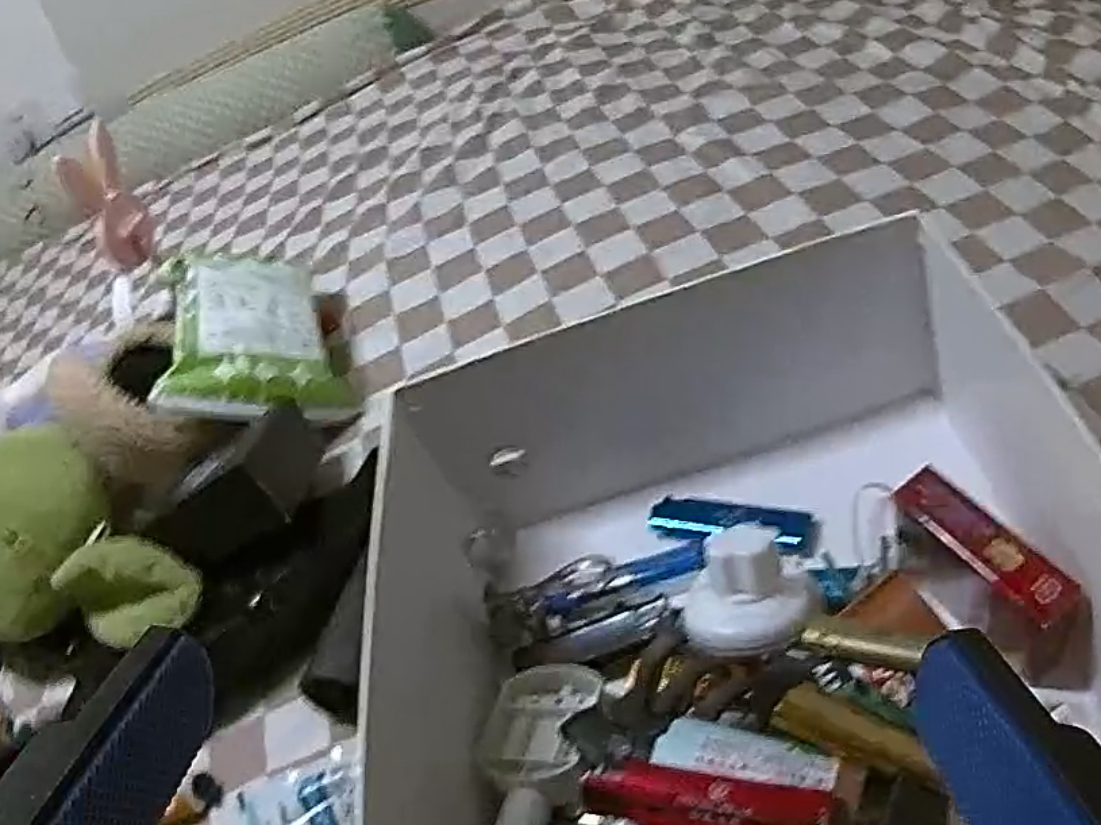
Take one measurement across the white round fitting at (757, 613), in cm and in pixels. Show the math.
Actual span: about 4.4 cm
Opposite edges: (704, 563), (788, 642)
Span in the image = sqrt((788 - 704)^2 + (642 - 563)^2) = 115 px
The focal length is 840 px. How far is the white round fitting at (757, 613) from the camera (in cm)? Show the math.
Depth = focal length * actual span / span in the image = 840 * 4.4 / 115 = 32.1 cm
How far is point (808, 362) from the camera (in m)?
0.395
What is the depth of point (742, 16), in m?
0.851
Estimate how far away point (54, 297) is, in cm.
92.7
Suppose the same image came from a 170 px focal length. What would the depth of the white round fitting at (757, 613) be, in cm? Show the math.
Depth = focal length * actual span / span in the image = 170 * 4.4 / 115 = 6.5 cm
